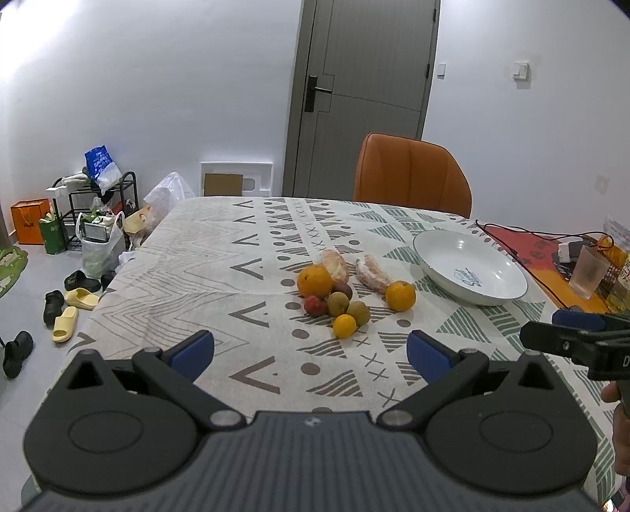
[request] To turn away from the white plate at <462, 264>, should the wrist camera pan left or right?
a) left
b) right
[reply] a) left
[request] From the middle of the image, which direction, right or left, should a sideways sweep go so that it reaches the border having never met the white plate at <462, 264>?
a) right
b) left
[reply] b) left
